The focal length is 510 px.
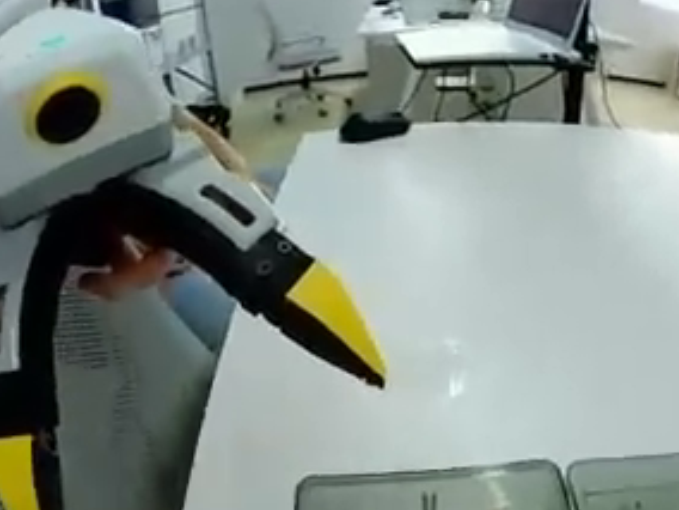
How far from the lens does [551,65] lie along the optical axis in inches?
28.48

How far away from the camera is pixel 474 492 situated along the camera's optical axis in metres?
0.199

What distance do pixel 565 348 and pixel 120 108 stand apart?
297mm

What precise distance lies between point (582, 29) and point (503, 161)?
12.53 inches

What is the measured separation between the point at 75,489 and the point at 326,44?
142.89 inches

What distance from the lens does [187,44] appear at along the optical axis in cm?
322.0

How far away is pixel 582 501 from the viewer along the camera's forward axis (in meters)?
0.175

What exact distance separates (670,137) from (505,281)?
54.8 cm

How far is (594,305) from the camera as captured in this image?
1.135 ft

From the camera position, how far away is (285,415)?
0.971 feet

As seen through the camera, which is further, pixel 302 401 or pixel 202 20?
pixel 202 20

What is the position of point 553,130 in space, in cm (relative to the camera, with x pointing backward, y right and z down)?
(-70.3, 31.0, -20.2)

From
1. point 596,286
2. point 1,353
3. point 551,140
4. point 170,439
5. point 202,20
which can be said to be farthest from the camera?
point 202,20

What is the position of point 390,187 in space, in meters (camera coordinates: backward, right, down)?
(-0.554, 0.055, -0.075)

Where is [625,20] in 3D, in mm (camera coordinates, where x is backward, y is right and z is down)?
(-3725, 2382, -2315)

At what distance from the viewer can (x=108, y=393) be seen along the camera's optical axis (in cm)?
26.7

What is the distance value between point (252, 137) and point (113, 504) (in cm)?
343.1

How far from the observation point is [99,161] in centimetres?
16.6

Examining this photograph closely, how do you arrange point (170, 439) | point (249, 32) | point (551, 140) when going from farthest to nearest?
1. point (249, 32)
2. point (551, 140)
3. point (170, 439)

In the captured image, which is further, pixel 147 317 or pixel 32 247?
pixel 147 317

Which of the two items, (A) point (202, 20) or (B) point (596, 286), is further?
(A) point (202, 20)

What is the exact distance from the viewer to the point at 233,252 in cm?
18.3

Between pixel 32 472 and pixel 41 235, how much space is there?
0.276ft
